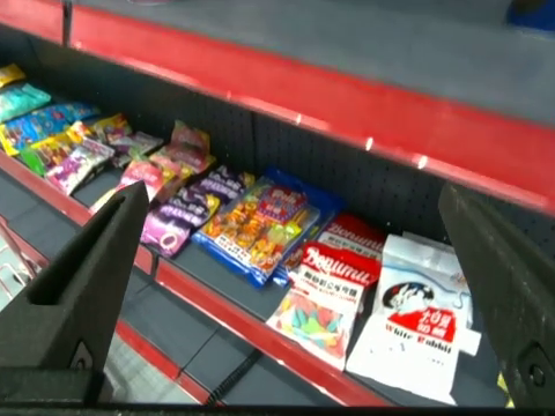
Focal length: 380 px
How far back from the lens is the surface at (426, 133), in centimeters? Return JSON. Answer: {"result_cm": 22.8}
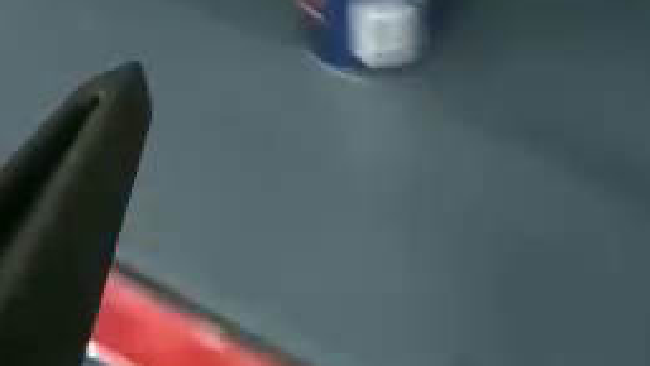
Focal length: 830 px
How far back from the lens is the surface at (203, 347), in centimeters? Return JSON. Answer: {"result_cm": 32.6}
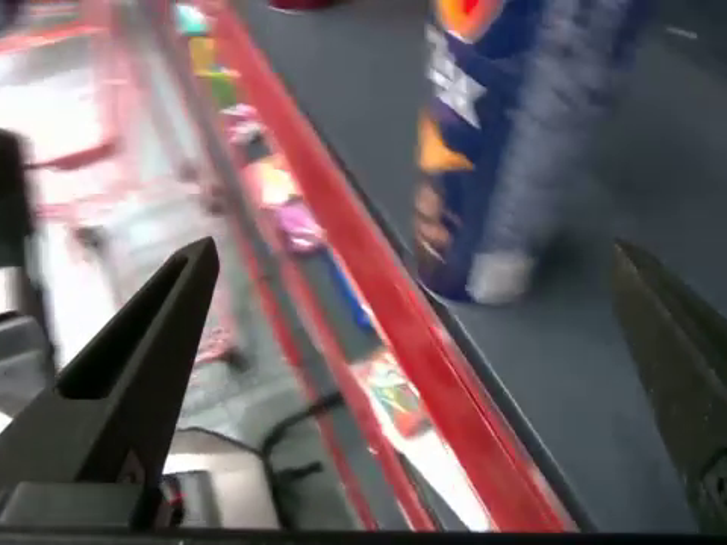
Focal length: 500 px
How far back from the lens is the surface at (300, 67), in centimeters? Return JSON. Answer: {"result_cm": 37.0}
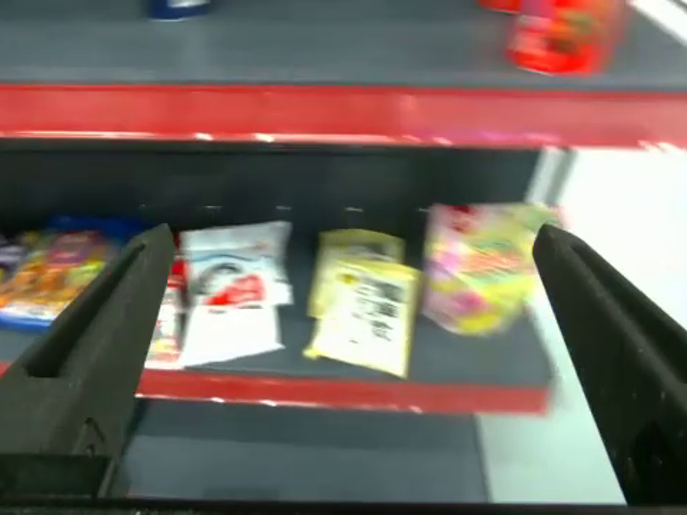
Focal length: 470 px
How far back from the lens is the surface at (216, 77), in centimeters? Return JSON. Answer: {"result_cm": 33.8}
